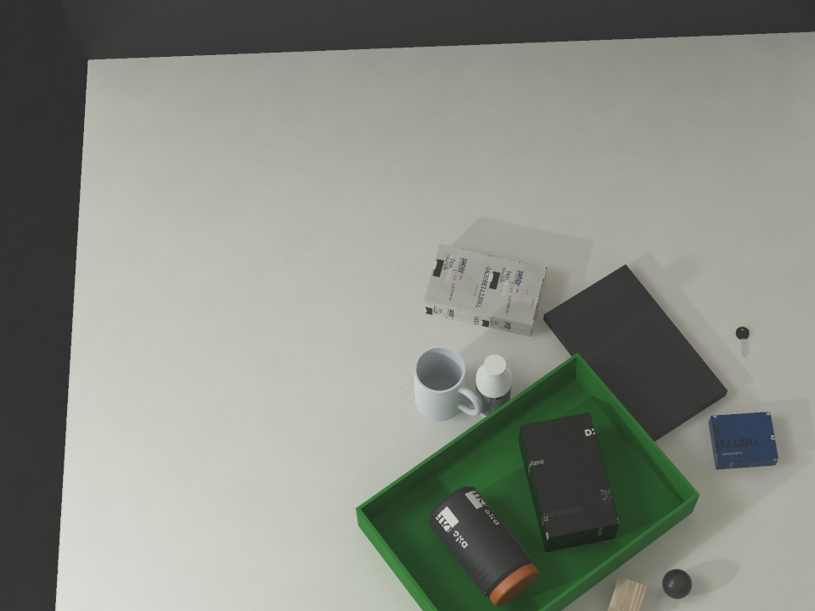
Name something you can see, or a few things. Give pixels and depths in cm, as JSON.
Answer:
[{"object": "key", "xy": [743, 338], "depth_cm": 240.6}, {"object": "mug", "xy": [442, 384], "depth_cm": 238.3}]

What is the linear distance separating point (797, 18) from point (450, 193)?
61.5 centimetres

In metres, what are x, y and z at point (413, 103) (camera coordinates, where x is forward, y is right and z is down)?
(2.593, 0.010, -0.313)

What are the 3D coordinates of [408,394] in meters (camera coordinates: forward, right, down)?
(2.382, 0.002, 0.127)

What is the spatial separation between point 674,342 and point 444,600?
1.635ft

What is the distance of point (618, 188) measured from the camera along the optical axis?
99.23 inches

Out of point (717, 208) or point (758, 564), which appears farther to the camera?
point (717, 208)

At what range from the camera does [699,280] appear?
8.042 feet

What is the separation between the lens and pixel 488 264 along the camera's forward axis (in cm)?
242.4

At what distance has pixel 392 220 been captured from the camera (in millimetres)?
2505

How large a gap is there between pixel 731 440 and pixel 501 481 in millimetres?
324

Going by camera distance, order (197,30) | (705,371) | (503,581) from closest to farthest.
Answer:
(503,581) → (705,371) → (197,30)

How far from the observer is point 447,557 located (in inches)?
89.54

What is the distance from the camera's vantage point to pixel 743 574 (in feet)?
7.41

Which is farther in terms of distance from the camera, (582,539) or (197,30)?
(197,30)

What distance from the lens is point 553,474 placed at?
7.391 feet

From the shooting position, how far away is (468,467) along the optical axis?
7.644 feet

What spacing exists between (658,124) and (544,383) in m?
0.50
